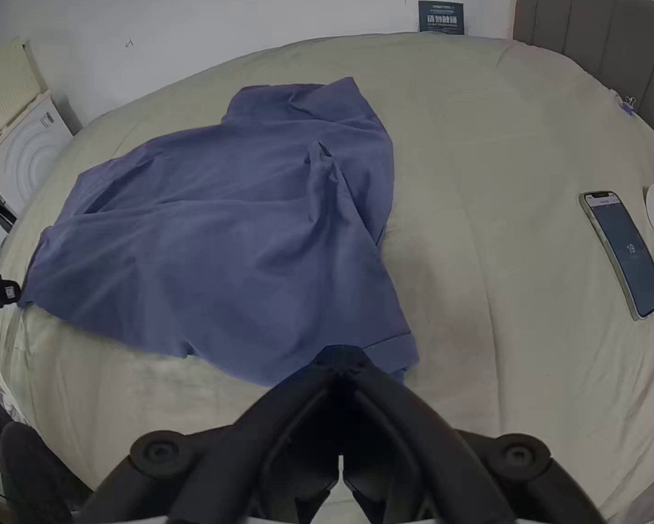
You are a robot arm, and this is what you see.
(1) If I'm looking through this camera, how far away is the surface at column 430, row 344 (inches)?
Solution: It's 6.0 in away.
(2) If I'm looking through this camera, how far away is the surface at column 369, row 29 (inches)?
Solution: It's 26.2 in away.
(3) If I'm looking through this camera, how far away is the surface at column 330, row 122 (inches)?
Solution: It's 10.4 in away.
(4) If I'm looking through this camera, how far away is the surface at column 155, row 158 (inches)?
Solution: It's 12.1 in away.
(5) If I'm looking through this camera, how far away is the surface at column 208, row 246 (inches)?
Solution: It's 8.0 in away.
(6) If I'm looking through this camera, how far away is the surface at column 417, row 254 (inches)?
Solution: It's 7.3 in away.
